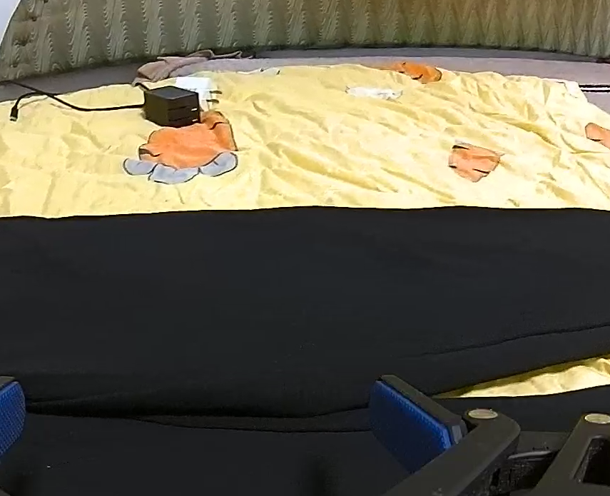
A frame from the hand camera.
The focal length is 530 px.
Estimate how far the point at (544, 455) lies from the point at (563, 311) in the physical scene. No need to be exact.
21 centimetres or so.
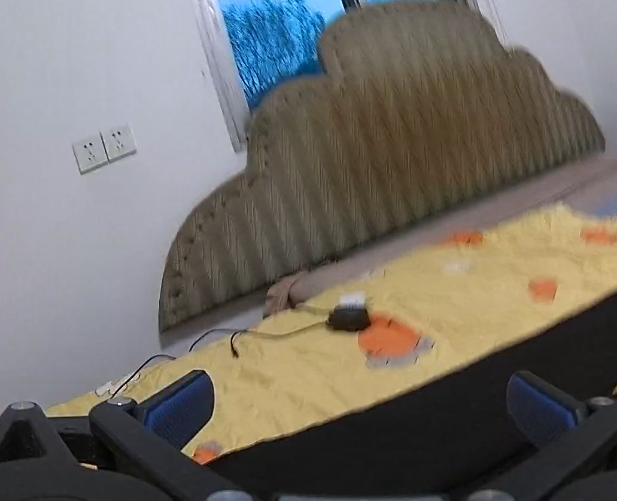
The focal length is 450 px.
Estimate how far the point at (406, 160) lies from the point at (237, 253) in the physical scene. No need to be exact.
65 centimetres or so.
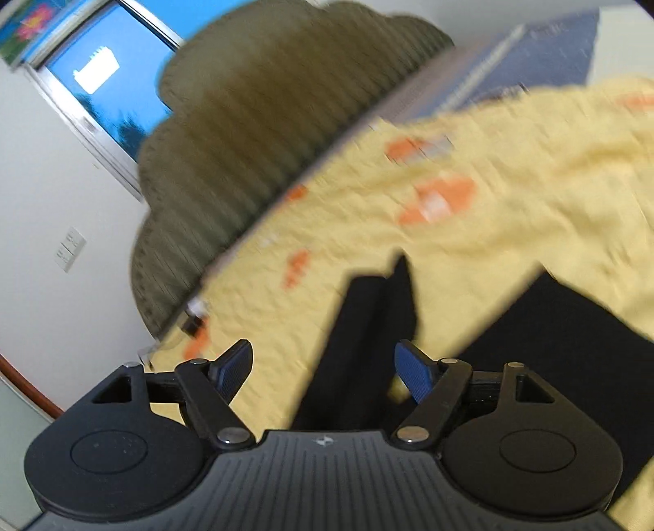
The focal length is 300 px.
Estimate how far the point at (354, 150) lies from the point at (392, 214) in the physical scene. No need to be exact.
45 centimetres or so.
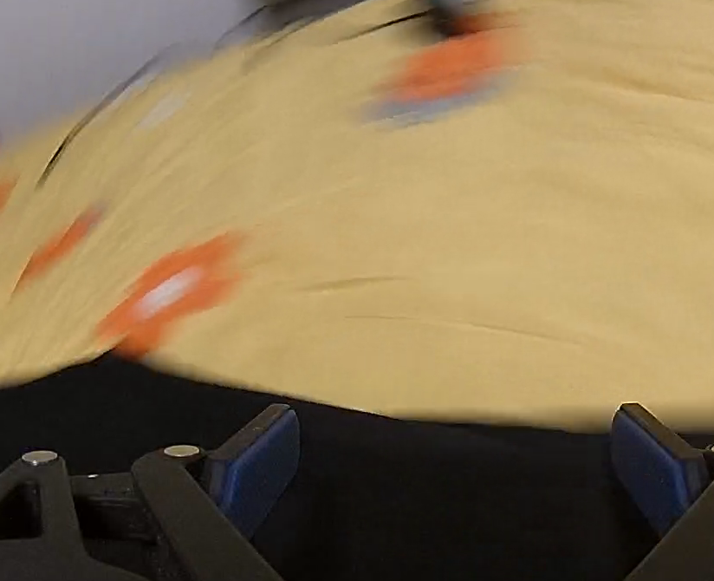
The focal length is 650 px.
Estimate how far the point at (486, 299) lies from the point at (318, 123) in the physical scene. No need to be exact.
26 centimetres or so.
